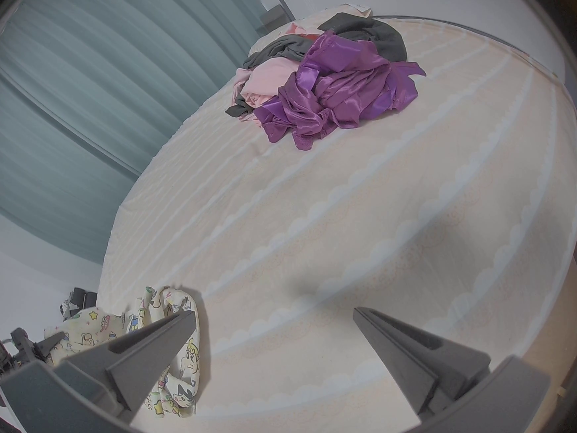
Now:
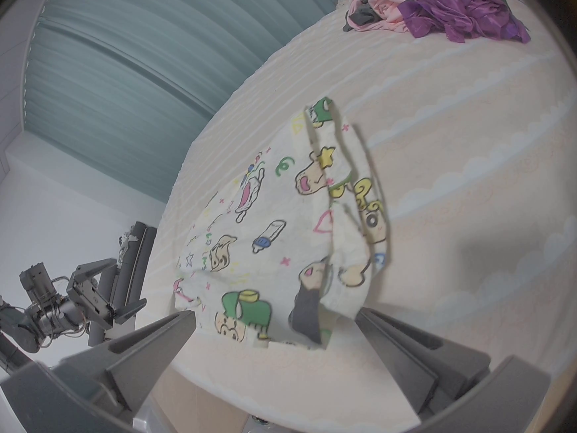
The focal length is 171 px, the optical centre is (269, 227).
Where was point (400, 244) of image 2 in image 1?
[214, 370]
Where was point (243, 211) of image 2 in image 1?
hidden
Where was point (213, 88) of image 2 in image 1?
[136, 150]
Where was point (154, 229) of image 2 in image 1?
[93, 296]
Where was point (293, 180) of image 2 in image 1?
hidden
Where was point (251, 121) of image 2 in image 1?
[155, 219]
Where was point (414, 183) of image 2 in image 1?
[222, 333]
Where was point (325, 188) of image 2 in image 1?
hidden
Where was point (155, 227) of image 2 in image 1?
[94, 295]
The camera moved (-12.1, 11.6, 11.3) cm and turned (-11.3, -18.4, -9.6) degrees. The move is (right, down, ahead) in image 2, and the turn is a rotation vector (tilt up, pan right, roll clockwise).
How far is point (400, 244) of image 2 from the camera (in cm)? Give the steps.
In image 1: (214, 370)
Lens distortion: too large to triangulate
Depth ~ 10.0 cm
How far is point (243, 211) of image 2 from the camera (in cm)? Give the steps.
In image 1: hidden, so can't triangulate
Depth ~ 17.7 cm
